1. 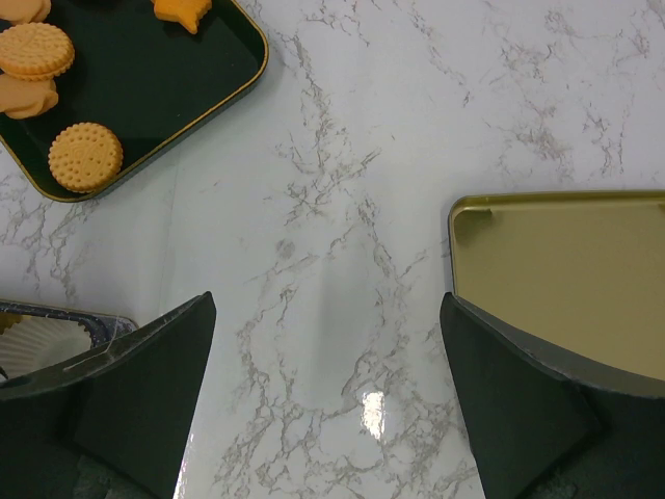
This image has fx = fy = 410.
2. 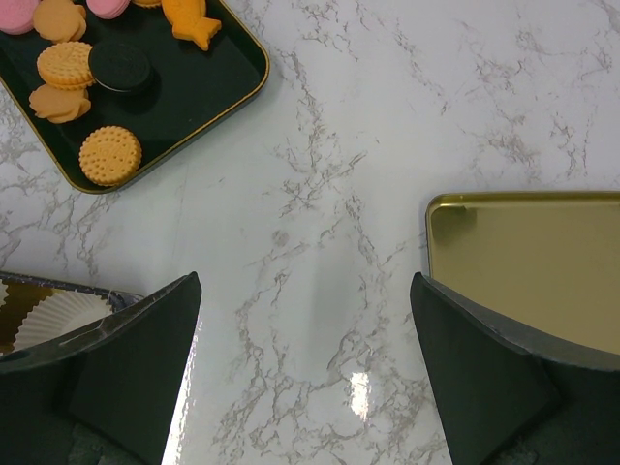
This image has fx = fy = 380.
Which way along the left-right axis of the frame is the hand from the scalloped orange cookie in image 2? Right.
